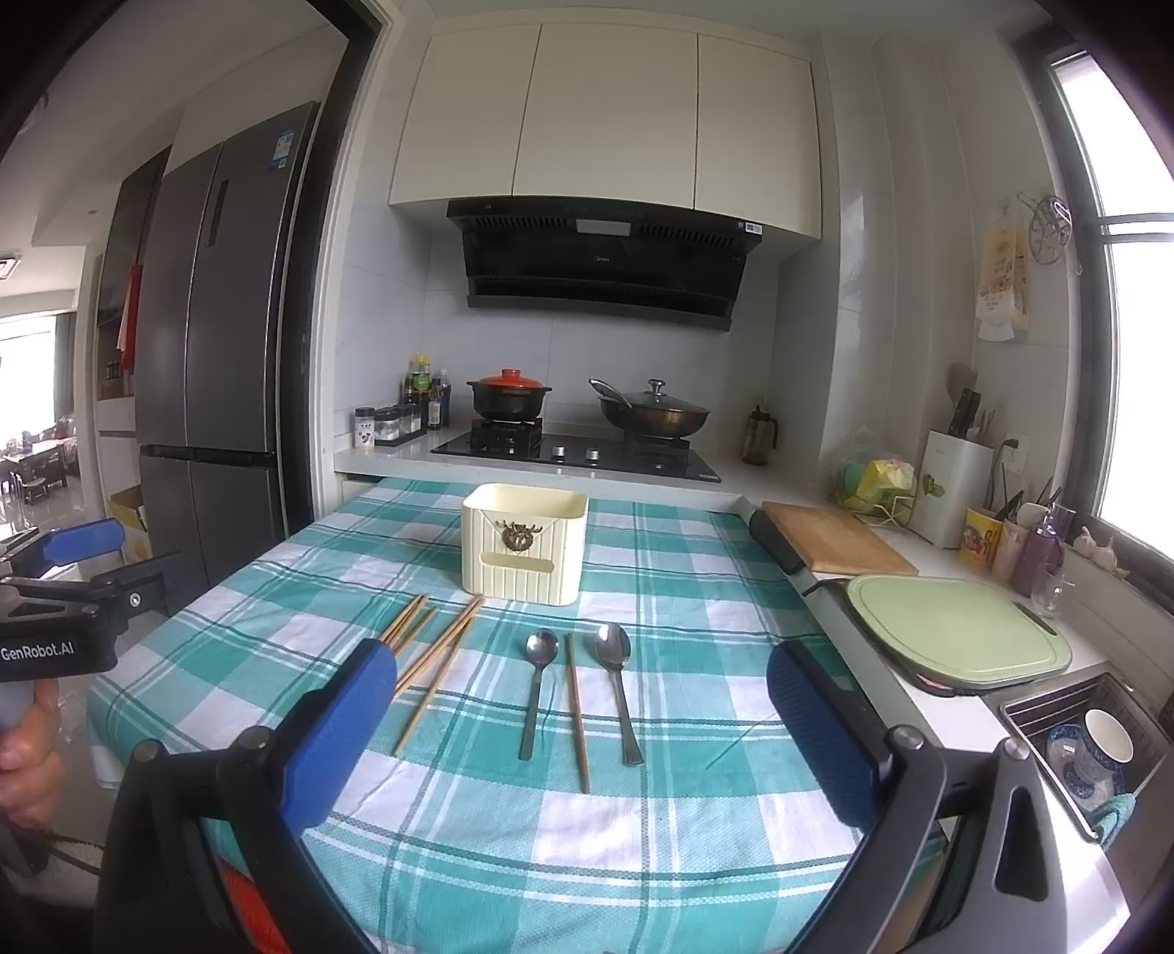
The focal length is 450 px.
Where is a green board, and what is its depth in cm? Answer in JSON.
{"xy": [952, 637], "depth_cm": 40.5}
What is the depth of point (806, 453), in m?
1.13
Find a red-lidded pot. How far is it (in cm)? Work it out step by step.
Pixel: (507, 395)
Edge pixels: (473, 394), (544, 394)
Apparent size = 544 - 473 = 71 px
Physical size ≈ 20.7 cm
Depth = focal length · physical size / apparent size = 450 · 20.7 / 71 = 131.2 cm
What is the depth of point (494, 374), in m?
1.54
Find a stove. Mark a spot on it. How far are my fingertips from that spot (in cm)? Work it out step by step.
Where the fingertips would meet: pixel (583, 632), depth ≈ 12.9 cm
Stove: pixel (491, 439), depth ≈ 125.8 cm
Forward = object depth - fingertip depth = 125.8 - 12.9 = 112.9 cm
Right of the fingertips ≈ -25.3 cm
Down from the fingertips ≈ -23.2 cm
Total distance = √(forward² + right² + down²) = √(112.9² + (-25.3)² + (-23.2)²) = 118.0 cm
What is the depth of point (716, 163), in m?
0.94
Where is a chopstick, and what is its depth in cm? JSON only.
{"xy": [572, 680], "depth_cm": 44.6}
